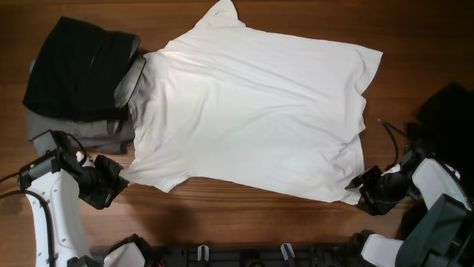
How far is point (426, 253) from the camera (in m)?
0.437
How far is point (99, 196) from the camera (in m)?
0.713
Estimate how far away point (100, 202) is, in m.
0.710
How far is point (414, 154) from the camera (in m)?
0.654
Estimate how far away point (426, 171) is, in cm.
59.8
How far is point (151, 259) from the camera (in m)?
0.739
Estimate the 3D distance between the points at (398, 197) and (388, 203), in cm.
6.0
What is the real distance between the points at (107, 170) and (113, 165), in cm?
1.8
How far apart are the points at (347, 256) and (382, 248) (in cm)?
14.3
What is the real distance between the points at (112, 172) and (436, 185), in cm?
60.9
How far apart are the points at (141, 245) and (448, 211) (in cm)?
55.8
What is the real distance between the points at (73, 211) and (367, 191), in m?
0.614
